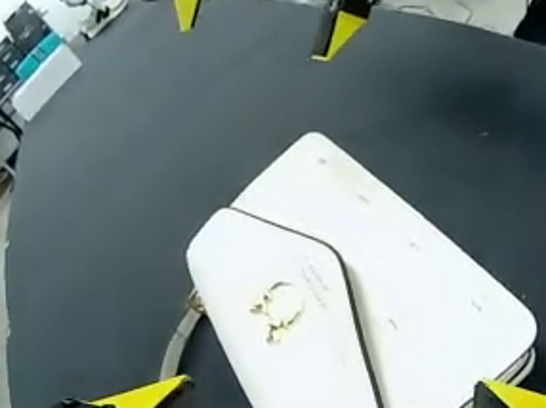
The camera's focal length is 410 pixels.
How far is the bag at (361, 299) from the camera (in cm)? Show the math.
Physical size ≈ 13.3 cm
Opposite edges: (247, 398), (441, 232)
Size in the image = √((441 − 247)² + (398 − 232)²) = 255 px
Distance from the camera = focal length × physical size ÷ size in the image = 410 × 13.3 ÷ 255 = 21.4 cm
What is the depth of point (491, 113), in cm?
29.8
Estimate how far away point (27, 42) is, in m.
3.26
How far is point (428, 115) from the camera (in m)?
0.33
